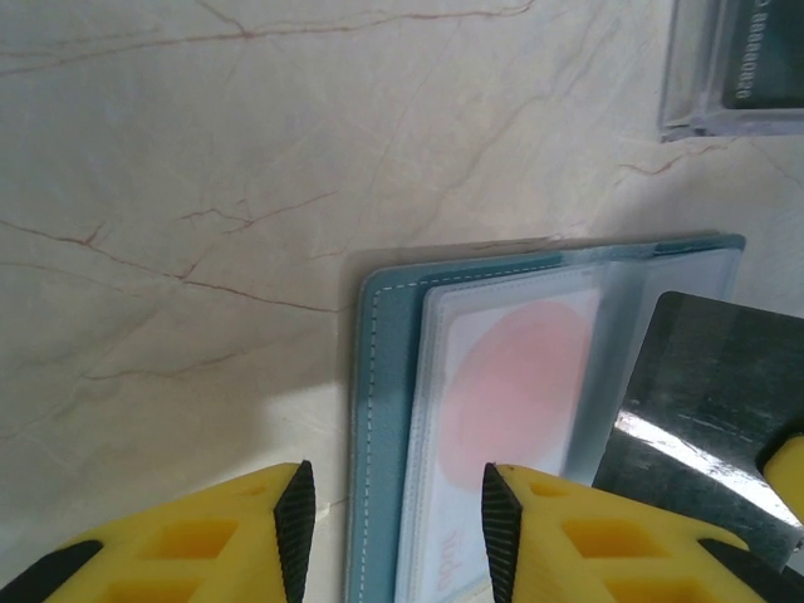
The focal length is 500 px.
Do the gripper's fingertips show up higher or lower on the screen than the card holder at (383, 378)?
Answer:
Lower
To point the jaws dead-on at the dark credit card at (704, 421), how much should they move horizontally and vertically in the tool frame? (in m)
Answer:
Right by 0.088 m, then down by 0.020 m
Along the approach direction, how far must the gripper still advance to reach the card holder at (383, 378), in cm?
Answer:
Approximately 2.3 cm
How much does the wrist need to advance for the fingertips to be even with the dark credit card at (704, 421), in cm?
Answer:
Approximately 4.3 cm
